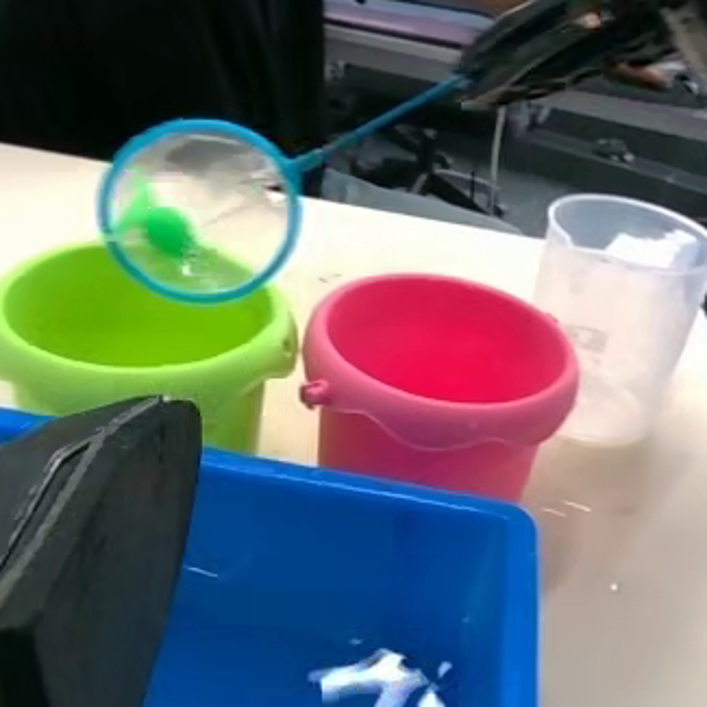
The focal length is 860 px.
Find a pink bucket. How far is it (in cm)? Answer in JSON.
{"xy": [457, 381], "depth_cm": 39.8}
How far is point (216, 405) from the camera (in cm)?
30.4
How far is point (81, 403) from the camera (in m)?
0.29
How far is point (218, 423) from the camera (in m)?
0.31
